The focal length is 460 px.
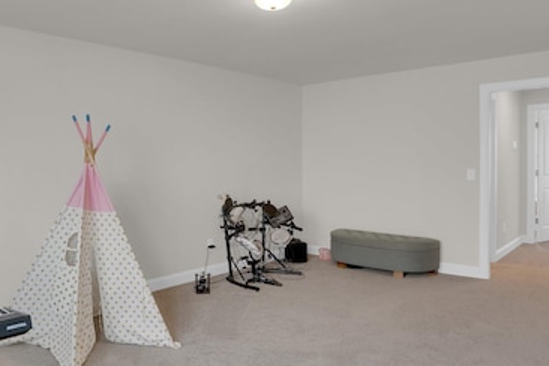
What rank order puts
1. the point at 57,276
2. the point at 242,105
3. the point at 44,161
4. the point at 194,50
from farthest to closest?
1. the point at 242,105
2. the point at 194,50
3. the point at 44,161
4. the point at 57,276

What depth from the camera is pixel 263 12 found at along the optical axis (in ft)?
11.1

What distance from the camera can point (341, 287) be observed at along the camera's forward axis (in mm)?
4957

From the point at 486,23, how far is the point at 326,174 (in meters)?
2.96

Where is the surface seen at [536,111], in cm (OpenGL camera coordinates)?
(394, 110, -770)

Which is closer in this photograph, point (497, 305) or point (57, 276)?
point (57, 276)

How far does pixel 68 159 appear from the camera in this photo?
378 centimetres

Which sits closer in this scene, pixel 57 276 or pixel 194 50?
pixel 57 276

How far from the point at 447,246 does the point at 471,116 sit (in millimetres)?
1492

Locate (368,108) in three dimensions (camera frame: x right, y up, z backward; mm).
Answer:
(1147, 943, -6051)

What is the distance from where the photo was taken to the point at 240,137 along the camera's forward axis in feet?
18.3

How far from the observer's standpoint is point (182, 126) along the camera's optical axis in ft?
15.8

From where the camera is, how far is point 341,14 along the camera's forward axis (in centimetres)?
350

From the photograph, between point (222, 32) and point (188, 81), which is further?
point (188, 81)

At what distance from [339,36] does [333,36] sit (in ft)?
0.17

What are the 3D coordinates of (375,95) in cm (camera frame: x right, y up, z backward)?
(123, 110, -599)

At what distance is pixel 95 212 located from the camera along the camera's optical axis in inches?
124

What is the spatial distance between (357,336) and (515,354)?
101 centimetres

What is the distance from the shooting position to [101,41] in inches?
154

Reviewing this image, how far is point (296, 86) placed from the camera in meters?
6.44

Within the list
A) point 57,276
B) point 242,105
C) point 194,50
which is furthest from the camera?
point 242,105

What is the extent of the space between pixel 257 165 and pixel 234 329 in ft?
8.39

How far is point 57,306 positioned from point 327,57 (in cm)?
352
